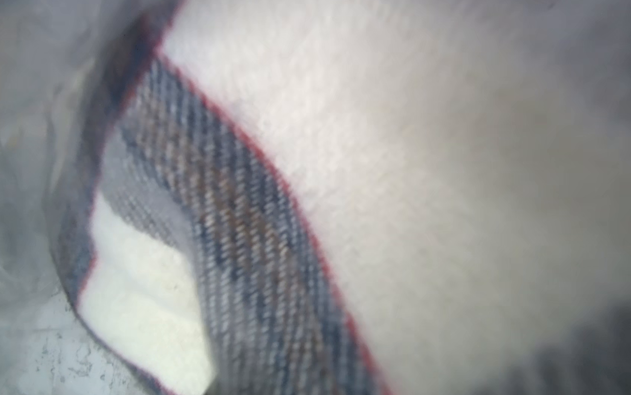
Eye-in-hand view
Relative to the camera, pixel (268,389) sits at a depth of 0.062 metres.
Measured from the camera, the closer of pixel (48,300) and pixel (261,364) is pixel (261,364).
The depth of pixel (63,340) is 0.206 metres.
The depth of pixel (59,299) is 0.215 metres.
